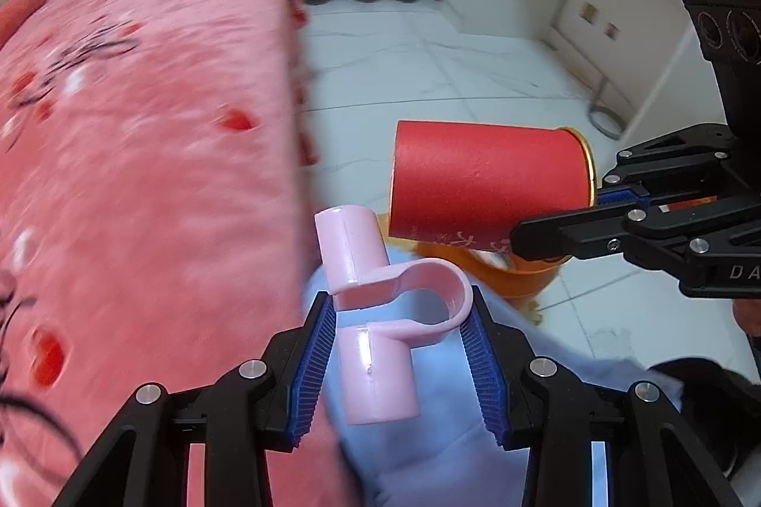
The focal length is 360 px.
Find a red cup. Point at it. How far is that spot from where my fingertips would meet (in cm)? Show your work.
Where the fingertips would meet: at (393, 310), depth ≈ 13.1 cm
Red cup: at (464, 182), depth ≈ 12.9 cm
Ahead = object depth - fingertip depth = 12.9 - 13.1 = -0.2 cm
Right of the fingertips ≈ 2.6 cm
Down from the fingertips ≈ -4.7 cm
Straight-line distance = sqrt(ahead^2 + right^2 + down^2) = sqrt((-0.2)^2 + 2.6^2 + (-4.7)^2) = 5.4 cm
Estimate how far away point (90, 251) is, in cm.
21.9
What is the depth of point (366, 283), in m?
0.104
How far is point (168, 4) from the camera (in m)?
0.508
